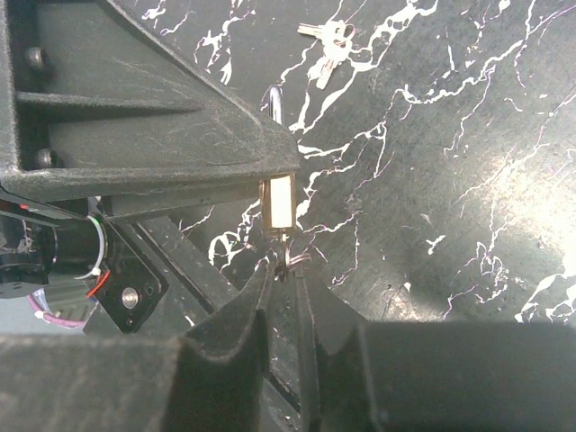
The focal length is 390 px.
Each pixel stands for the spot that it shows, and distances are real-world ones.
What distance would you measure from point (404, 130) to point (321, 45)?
97 millimetres

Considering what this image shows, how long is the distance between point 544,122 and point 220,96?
21.7 centimetres

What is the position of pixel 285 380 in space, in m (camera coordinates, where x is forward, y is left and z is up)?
(0.311, 0.002, -0.132)

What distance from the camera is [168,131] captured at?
11.8cm

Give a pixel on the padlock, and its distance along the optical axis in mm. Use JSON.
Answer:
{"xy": [278, 202], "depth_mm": 128}

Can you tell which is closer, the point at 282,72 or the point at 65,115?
the point at 65,115

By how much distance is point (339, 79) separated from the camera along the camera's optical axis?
0.30 metres

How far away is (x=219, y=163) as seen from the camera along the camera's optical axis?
0.12m

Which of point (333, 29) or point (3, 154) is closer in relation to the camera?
point (3, 154)

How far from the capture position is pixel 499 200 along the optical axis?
0.817ft

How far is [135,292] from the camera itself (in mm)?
375

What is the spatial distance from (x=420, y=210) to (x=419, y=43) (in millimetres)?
118

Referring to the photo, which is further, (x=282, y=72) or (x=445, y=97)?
(x=282, y=72)

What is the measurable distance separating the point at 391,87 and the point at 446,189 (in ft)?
0.28

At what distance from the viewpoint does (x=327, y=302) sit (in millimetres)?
103

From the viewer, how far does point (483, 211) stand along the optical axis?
253 mm

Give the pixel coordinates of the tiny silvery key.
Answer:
[287,259]

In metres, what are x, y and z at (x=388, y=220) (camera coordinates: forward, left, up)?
(0.279, -0.072, -0.003)

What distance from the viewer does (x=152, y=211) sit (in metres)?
0.16
